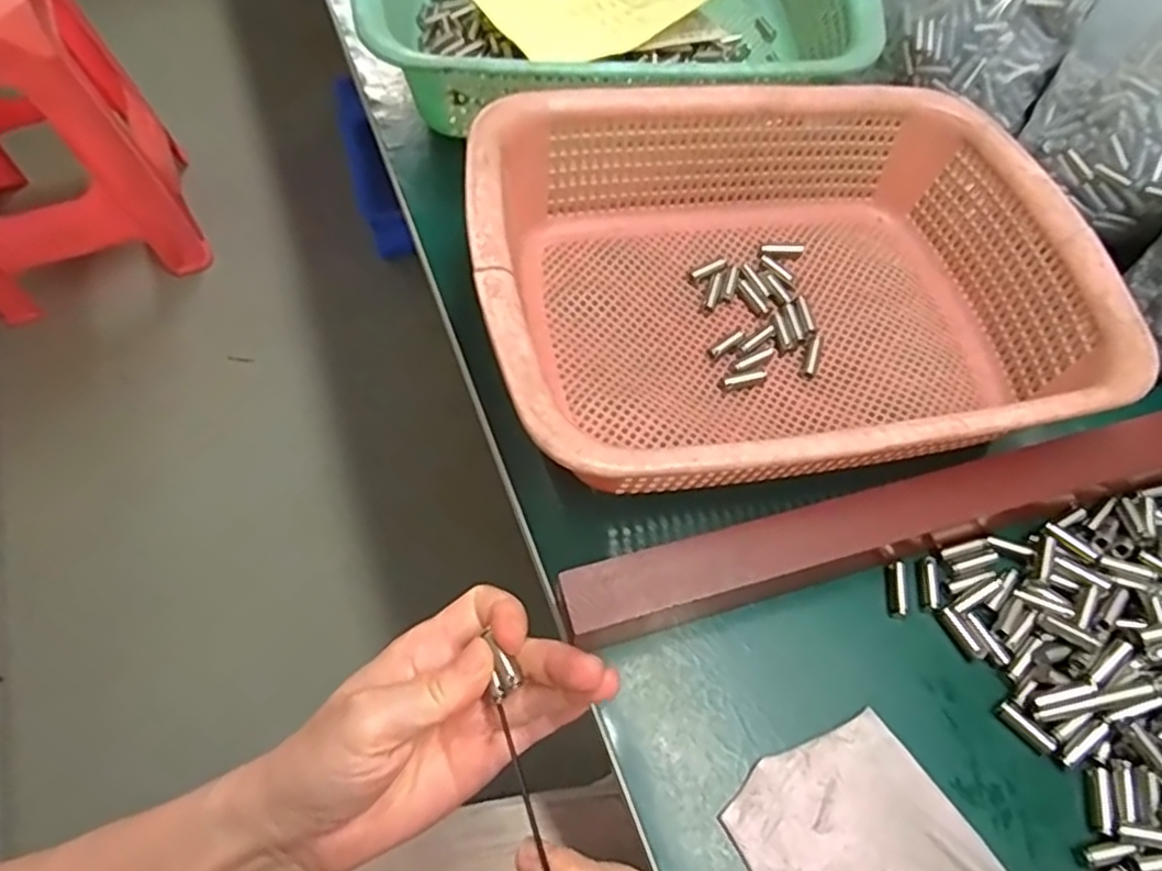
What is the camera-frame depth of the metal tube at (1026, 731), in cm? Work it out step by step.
Edges: (999, 705), (1054, 753)
Physical span parallel to the image plane: about 3.1 cm
Span in the image = sqrt((1054 - 999)^2 + (753 - 705)^2) = 73 px
Focal length: about 710 px
Depth = focal length * physical span / span in the image = 710 * 3.1 / 73 = 30.2 cm
